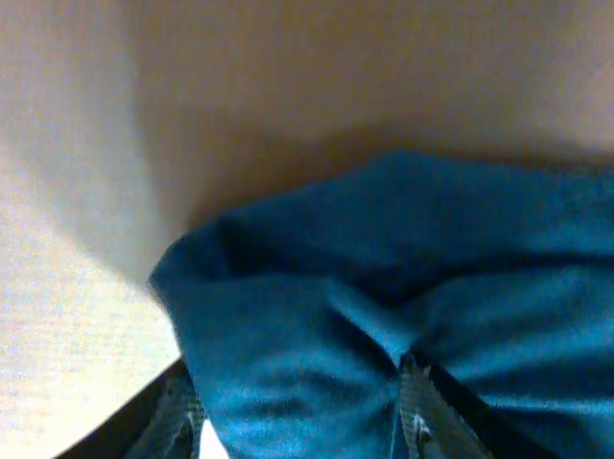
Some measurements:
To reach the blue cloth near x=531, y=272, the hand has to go right.
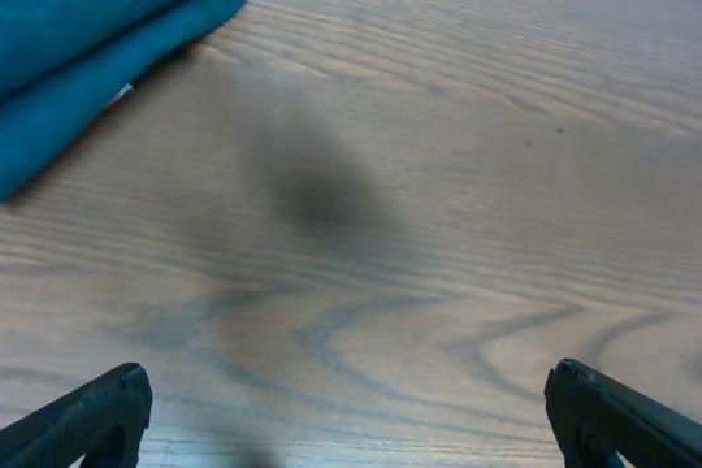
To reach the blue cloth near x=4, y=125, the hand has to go left.
